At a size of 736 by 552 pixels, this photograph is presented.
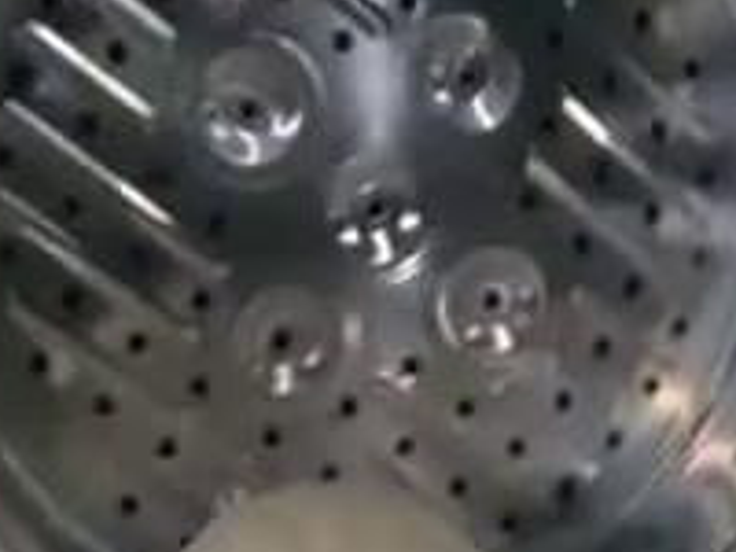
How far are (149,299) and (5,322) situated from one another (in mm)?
46

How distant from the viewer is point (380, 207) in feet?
1.335

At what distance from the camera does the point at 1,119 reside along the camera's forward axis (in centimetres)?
37.2

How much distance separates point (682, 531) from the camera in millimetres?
395

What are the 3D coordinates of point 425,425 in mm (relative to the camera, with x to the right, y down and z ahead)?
(19, 52, 416)

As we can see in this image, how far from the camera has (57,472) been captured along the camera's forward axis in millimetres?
385

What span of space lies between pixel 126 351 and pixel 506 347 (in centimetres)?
12.9

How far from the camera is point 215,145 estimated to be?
391mm

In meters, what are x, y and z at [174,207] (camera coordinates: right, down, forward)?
(-0.062, -0.021, 0.389)

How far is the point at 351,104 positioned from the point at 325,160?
0.019m

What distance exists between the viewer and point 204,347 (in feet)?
1.298

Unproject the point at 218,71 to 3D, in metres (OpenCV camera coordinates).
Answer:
(-0.047, -0.062, 0.389)

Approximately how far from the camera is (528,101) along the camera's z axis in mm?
418

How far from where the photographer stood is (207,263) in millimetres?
394

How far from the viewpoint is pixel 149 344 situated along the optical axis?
39.1 cm
